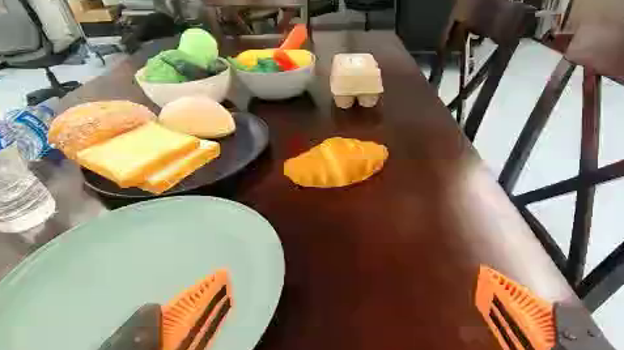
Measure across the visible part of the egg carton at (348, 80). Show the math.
Physical size ~ 9.1 cm
Endpoints: (329, 82), (380, 78)
Size in the image = sqrt((380 - 329)**2 + (82 - 78)**2) = 51 px
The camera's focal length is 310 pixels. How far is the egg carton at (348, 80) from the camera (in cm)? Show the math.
Distance from the camera = focal length * physical size / size in the image = 310 * 9.1 / 51 = 55.3 cm
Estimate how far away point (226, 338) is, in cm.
23.7
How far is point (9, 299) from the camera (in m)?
0.253
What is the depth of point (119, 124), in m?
0.424
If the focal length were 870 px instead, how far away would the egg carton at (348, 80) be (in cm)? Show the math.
Distance from the camera = focal length * physical size / size in the image = 870 * 9.1 / 51 = 155.2 cm
